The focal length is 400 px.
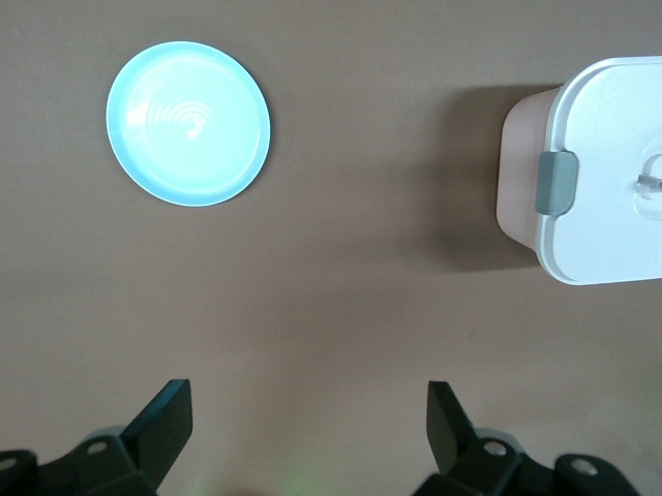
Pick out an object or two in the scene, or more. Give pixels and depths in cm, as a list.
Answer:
- light blue plate (187, 124): 48.0 cm
- white lidded box (605, 197): 42.1 cm

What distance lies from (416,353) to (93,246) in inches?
18.82

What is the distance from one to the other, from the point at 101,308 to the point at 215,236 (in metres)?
0.181

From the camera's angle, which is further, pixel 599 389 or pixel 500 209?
pixel 599 389

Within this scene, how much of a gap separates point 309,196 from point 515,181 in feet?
0.858

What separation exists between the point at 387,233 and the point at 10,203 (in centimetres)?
47.2

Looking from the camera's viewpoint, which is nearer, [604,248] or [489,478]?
[489,478]

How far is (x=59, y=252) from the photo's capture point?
0.502 metres

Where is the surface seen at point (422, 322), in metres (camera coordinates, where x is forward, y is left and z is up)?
(0.608, -0.134, -0.107)

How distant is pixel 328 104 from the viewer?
502 mm

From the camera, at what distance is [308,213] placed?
0.536 metres

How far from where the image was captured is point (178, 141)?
1.585 feet

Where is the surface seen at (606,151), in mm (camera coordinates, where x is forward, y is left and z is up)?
(407, -279, 104)

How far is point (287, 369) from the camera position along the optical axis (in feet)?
1.953

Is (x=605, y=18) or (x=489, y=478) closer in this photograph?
(x=489, y=478)

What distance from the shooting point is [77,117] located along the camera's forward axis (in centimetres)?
46.5

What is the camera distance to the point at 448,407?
0.417 feet

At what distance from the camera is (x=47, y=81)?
45.0 cm
